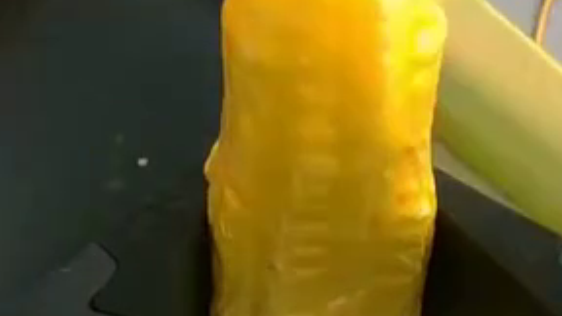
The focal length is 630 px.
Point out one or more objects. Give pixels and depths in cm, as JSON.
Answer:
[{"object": "corn", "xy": [324, 131], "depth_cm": 7.6}]

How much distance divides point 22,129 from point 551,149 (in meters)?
0.164

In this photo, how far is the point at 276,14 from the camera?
0.072 metres

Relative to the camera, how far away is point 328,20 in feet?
0.232

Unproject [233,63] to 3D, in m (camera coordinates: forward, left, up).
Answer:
(0.078, 0.006, 0.012)

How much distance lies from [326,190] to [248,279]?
1.8 cm

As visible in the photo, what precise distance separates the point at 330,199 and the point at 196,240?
0.060 feet

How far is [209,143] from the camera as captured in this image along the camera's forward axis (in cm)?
21.1

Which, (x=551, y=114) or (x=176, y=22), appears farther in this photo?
(x=176, y=22)

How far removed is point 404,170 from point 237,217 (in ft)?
0.074

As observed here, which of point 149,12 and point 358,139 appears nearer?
point 358,139

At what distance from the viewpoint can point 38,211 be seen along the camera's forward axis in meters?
0.195

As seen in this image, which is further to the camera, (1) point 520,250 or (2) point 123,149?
(2) point 123,149

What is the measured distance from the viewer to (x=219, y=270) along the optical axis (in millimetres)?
91

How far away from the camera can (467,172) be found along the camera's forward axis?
228mm

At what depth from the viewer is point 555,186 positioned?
21.0 centimetres

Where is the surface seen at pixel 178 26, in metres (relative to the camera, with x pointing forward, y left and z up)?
(0.215, 0.035, 0.045)

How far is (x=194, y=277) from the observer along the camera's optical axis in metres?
0.084
